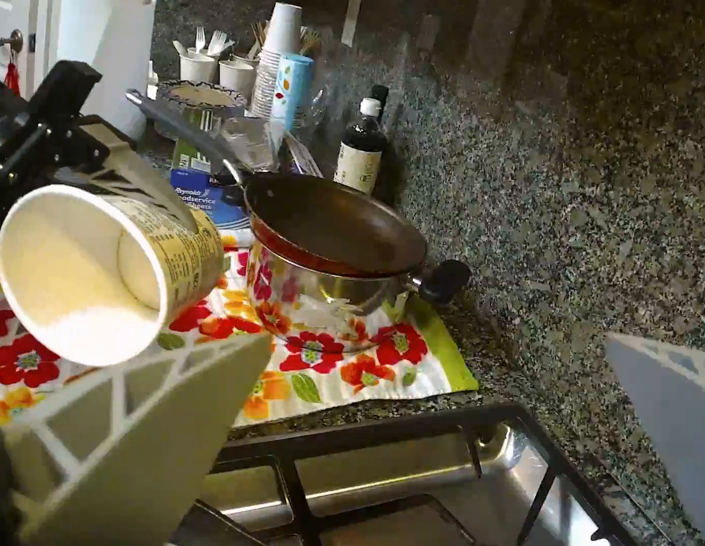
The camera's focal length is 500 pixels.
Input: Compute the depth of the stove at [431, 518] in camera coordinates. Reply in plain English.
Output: From the viewpoint of this photo, the stove at [431, 518] is 0.374 m away.
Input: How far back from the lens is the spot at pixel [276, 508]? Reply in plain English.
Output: Relative to the camera, the spot at pixel [276, 508] sits at a depth of 0.366 m.
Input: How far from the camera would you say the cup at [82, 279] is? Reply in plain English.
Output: The z-distance from the camera to the cup at [82, 279] is 0.281 m.
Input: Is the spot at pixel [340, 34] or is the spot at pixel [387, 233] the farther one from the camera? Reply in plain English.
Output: Given the spot at pixel [340, 34] and the spot at pixel [387, 233], the farther one from the lens is the spot at pixel [340, 34].
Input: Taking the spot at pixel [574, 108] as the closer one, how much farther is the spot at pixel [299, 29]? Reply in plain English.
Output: Subtracting the depth of the spot at pixel [574, 108] from that of the spot at pixel [299, 29] gives 0.608 m.
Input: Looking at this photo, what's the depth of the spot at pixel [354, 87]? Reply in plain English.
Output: The depth of the spot at pixel [354, 87] is 1.071 m.
